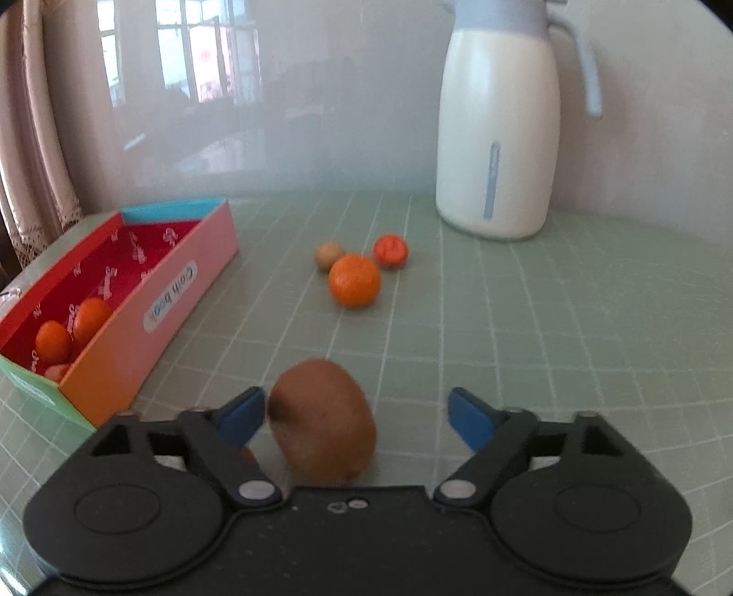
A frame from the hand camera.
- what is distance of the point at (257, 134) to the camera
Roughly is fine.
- From the lens, the point at (257, 134) is about 43cm away.
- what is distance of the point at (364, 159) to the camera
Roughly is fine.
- From the lens, the point at (364, 159) is about 43cm away.
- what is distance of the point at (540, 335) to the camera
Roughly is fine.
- From the lens, the point at (540, 335) is about 22cm away.
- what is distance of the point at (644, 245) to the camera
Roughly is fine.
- From the lens, the point at (644, 245) is about 31cm away.
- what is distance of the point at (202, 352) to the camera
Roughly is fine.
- From the lens, the point at (202, 352) is about 23cm away.
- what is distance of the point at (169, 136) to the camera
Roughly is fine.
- From the lens, the point at (169, 136) is about 45cm away.
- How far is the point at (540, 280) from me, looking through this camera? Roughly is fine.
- The distance from the camera to the point at (540, 280) is 27cm.
